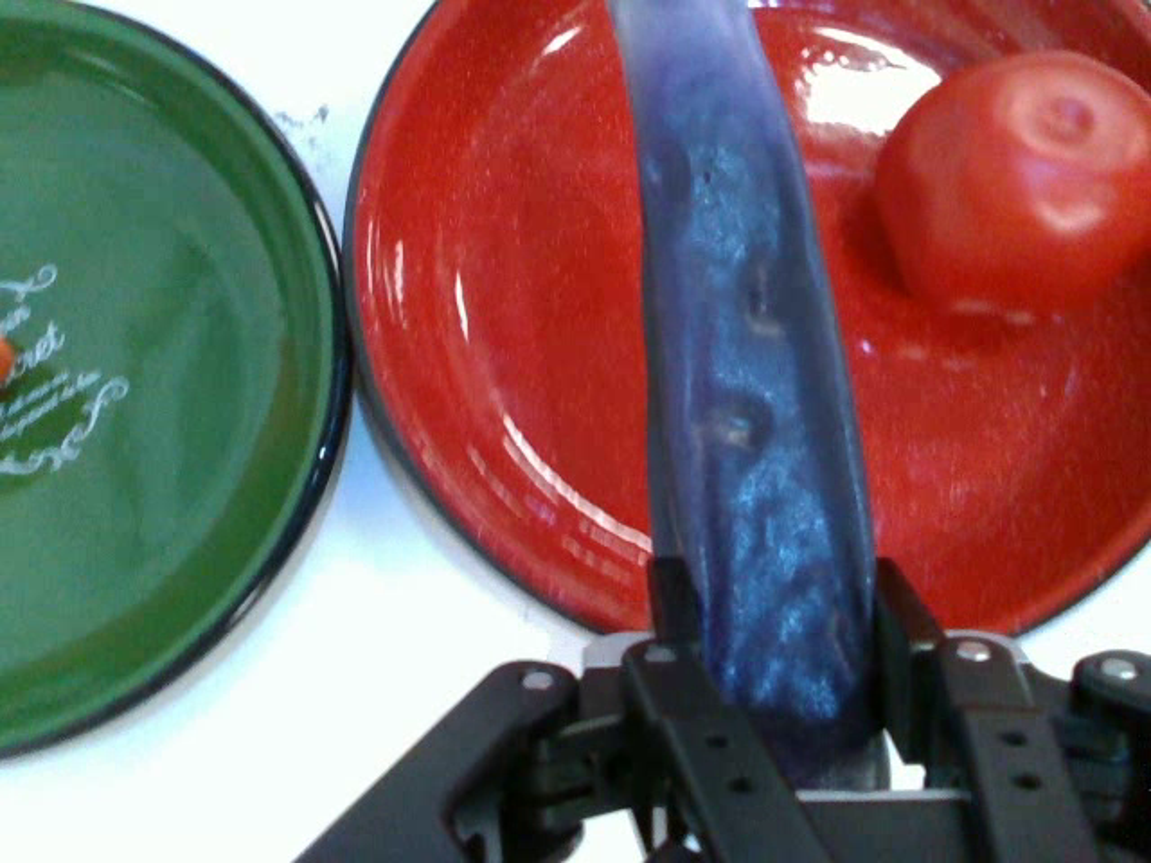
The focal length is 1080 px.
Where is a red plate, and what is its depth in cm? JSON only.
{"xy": [486, 342], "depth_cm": 32.9}
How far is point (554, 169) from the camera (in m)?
0.341
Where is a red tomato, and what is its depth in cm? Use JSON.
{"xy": [1029, 175], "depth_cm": 27.8}
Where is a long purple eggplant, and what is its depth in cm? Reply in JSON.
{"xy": [749, 380], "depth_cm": 16.9}
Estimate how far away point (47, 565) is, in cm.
32.1
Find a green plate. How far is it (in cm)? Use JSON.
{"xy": [162, 412], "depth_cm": 33.0}
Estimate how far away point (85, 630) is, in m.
0.315
